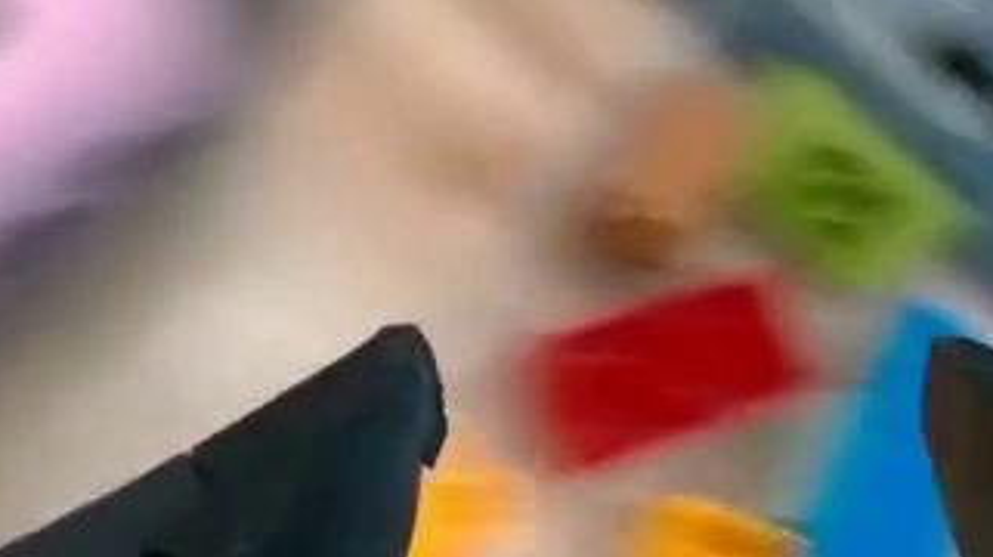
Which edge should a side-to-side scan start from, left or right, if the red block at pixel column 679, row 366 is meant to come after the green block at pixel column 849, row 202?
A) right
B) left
A
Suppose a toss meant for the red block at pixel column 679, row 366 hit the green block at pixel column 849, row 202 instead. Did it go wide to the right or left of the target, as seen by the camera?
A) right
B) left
A
